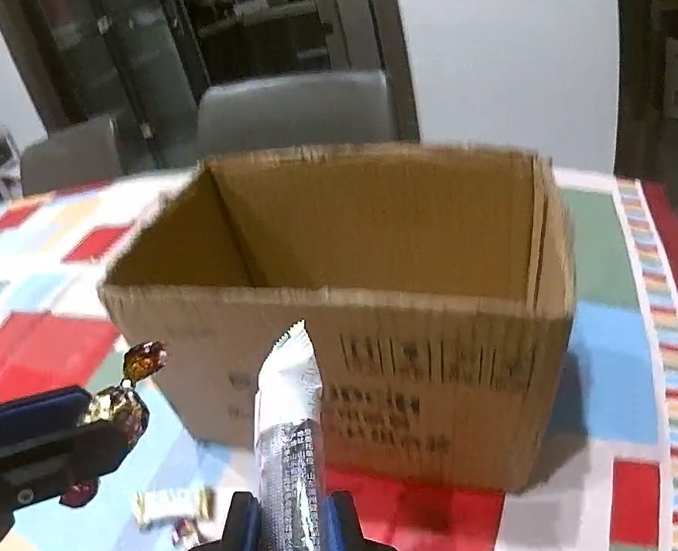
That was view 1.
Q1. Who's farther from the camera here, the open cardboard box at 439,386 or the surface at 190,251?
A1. The surface at 190,251.

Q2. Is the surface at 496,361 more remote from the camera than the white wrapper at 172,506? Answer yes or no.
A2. No.

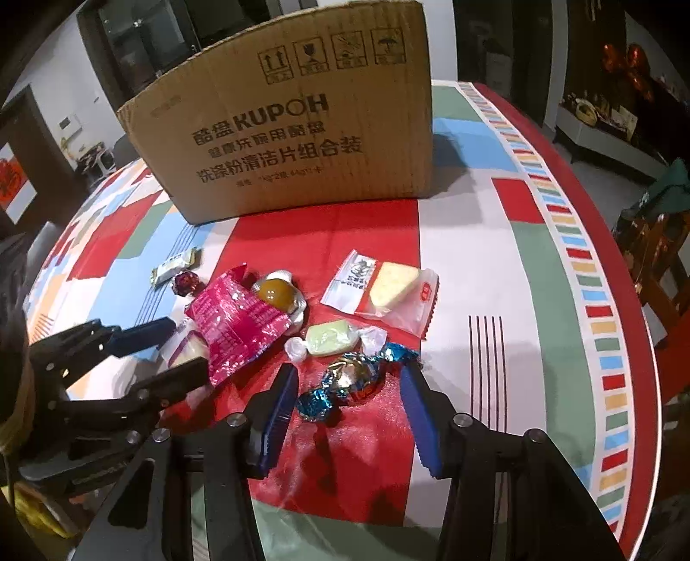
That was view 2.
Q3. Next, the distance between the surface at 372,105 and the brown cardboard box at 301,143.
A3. About 5.4 cm.

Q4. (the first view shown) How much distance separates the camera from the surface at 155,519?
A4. About 26.6 cm.

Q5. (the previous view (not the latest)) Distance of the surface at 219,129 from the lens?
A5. About 80.0 cm.

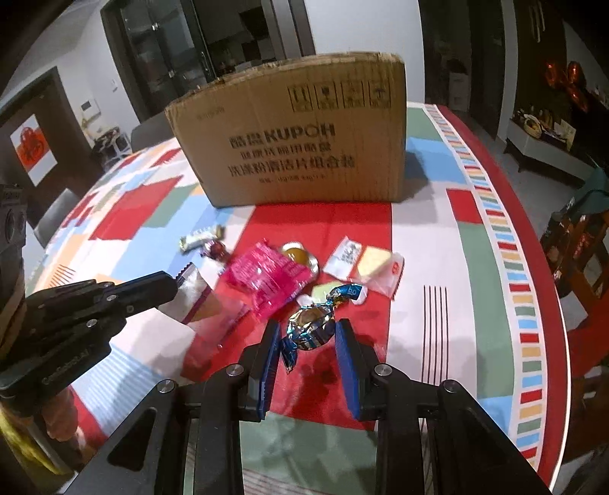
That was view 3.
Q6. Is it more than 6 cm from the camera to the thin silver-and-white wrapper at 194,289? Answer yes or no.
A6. Yes.

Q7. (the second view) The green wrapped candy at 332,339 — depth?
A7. About 13.5 cm.

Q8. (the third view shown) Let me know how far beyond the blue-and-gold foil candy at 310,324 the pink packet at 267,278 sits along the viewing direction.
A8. About 5.8 cm.

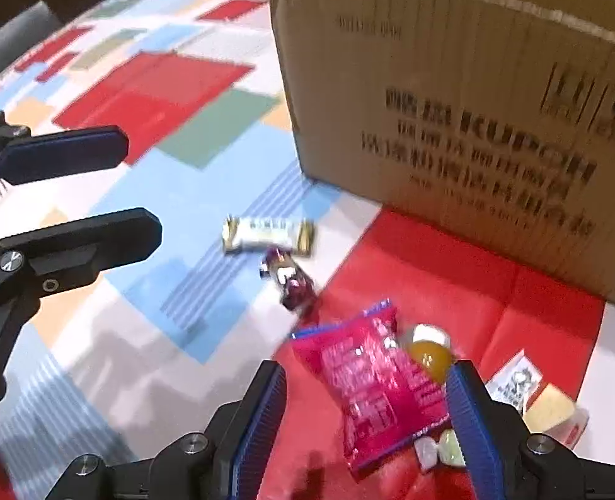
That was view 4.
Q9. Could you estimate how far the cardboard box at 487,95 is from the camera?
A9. About 13.9 cm.

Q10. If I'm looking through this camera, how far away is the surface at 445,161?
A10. About 18.3 cm.

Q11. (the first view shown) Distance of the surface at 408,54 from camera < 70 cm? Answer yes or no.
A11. No.

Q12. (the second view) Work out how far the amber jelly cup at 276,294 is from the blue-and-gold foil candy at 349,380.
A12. About 6.7 cm.

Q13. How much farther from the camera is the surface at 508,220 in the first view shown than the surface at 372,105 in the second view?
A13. 17.1 cm.

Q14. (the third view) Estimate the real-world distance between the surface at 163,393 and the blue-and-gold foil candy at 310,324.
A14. About 7.7 cm.

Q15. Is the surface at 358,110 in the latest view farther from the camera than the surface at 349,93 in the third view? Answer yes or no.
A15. Yes.

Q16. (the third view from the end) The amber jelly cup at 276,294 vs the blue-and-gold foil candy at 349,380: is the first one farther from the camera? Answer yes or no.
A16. Yes.

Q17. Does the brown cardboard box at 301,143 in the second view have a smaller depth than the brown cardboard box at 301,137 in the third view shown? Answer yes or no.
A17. Yes.

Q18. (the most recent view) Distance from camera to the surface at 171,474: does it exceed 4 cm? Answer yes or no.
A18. Yes.

